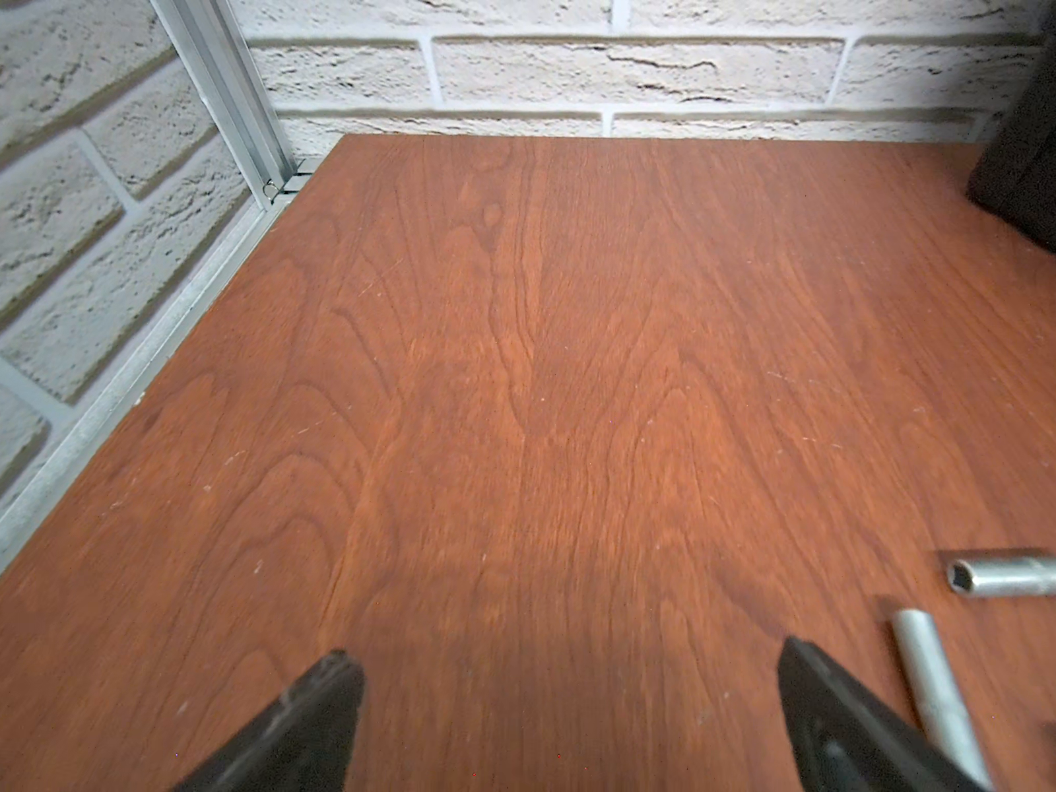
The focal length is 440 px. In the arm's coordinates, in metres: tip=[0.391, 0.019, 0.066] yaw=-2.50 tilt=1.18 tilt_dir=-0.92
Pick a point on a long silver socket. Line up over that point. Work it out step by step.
Long silver socket: at (929, 674)
Going straight down, the gripper lands at: (578, 702)
Offset right in the picture ≈ 0.106 m
Offset up in the picture ≈ 0.005 m
Picture right, in the arm's axes = (cos(yaw), sin(yaw)) = (cos(-2.50), sin(-2.50)) = (-0.801, -0.598)
Picture up, in the arm's axes = (-sin(yaw), cos(yaw)) = (0.598, -0.801)
Move = offset right · picture right + offset up · picture up = 0.106 · (-0.801, -0.598) + 0.005 · (0.598, -0.801) = (-0.082, -0.067) m
Goal = tip + move = (0.391, 0.019) + (-0.082, -0.067) = (0.309, -0.048) m
Length of the move = √((-0.082)² + (-0.067)²) = 0.106 m
Lined up before the move (within 0.02 m)? 0.106 ≥ 0.02, so no
